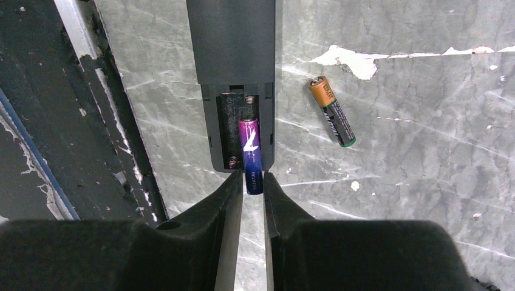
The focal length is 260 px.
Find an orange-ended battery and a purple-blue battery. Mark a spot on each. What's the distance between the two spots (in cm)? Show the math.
Orange-ended battery: at (319, 85), depth: about 13.1 cm
Purple-blue battery: at (249, 127), depth: about 13.8 cm
Offset in the image plane: about 4.0 cm
Depth offset = 13.8 - 13.1 = 0.7 cm
Distance = sqrt(offset in the image plane^2 + depth offset^2) = sqrt(4.0^2 + 0.7^2) = 4.1 cm
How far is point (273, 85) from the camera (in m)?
0.133
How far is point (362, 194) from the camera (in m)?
0.179
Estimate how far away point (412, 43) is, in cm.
12.8
